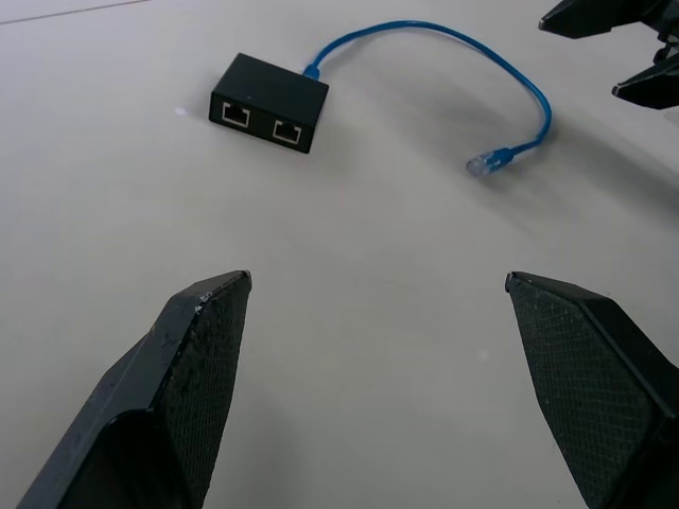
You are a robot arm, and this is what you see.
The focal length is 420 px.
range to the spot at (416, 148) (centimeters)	24.9
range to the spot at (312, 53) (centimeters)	27.1
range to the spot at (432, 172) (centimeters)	24.2
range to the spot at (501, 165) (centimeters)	25.0
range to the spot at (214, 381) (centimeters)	7.5
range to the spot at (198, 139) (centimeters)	21.0
